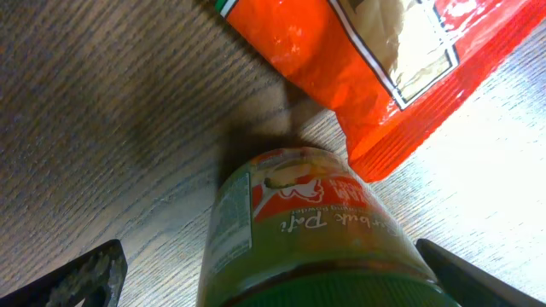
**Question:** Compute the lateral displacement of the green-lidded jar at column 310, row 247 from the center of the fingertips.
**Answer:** Right by 0.3 inches

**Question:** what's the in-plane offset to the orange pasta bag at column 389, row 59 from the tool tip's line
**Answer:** Right by 1.1 inches and up by 2.5 inches

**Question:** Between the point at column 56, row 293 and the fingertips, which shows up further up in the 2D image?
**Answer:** The fingertips

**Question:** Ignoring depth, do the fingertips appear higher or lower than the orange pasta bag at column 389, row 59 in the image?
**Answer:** Lower

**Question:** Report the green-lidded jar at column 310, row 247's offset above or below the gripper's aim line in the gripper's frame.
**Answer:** Up by 1.1 inches

